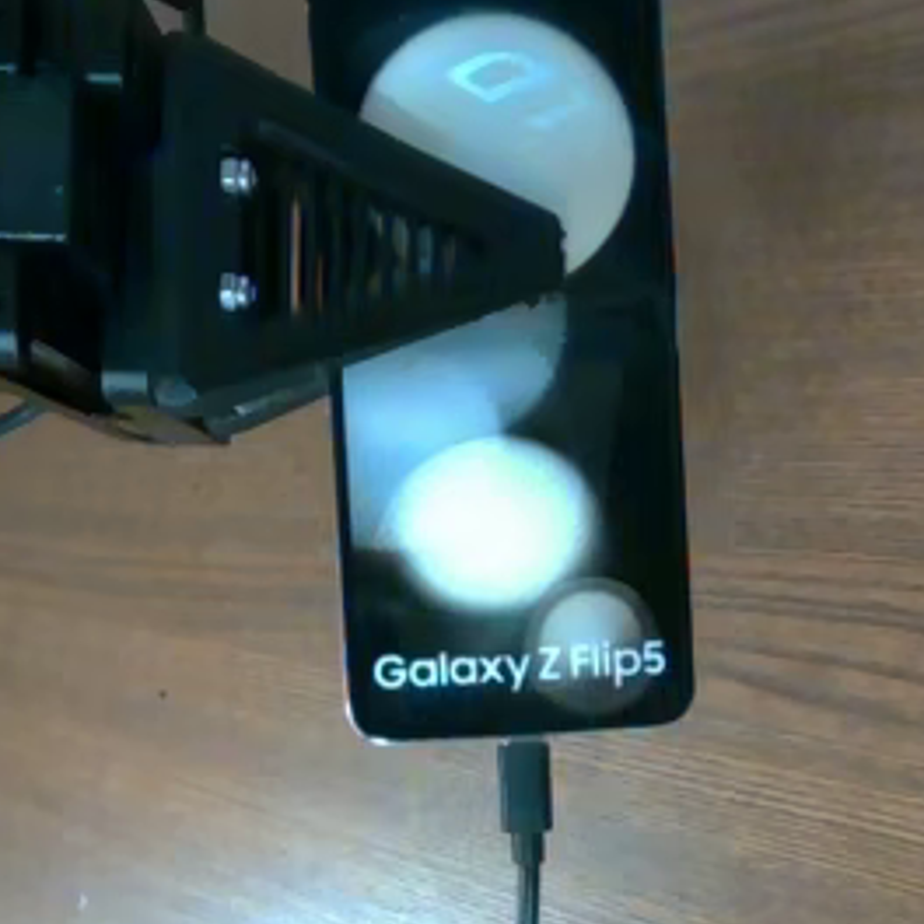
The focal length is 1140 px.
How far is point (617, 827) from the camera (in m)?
0.317
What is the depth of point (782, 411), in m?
0.291
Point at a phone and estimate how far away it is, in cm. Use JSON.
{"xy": [505, 428], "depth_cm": 22.8}
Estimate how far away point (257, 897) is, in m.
0.410
